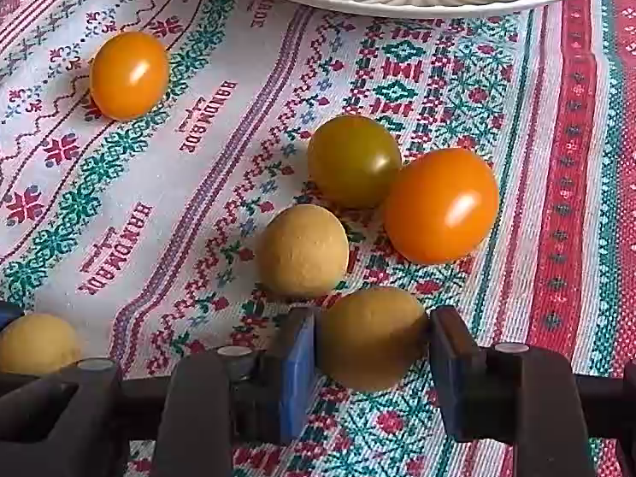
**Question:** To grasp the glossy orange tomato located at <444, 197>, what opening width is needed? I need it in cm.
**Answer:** Roughly 3.4 cm.

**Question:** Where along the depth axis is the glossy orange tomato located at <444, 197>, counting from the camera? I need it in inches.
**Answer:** Roughly 7.1 in.

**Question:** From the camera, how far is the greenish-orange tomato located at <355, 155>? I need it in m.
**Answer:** Roughly 0.198 m.

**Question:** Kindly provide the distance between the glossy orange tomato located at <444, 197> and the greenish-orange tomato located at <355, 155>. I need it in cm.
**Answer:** Roughly 3.4 cm.

